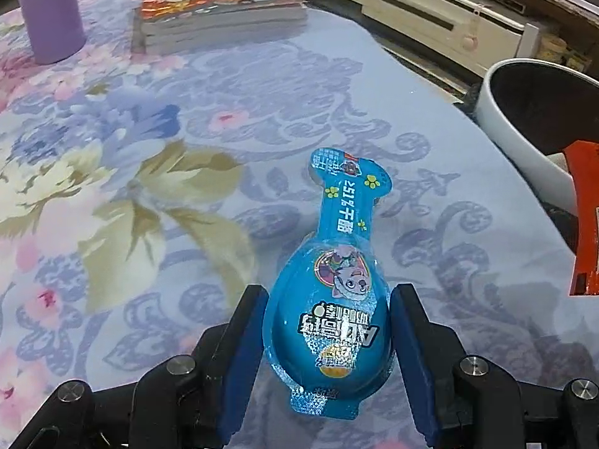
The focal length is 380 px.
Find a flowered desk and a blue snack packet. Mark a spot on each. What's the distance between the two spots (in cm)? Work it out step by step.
Flowered desk: at (66, 194), depth ≈ 18.3 cm
Blue snack packet: at (329, 286), depth ≈ 11.4 cm
Difference across the image ≈ 15.3 cm
Depth difference = 18.3 - 11.4 = 6.9 cm
Straight-line distance = √(difference across the image² + depth difference²) = √(15.3² + 6.9²) = 16.8 cm
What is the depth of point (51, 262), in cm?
15.4
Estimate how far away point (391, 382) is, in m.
0.139
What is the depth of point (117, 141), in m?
0.220
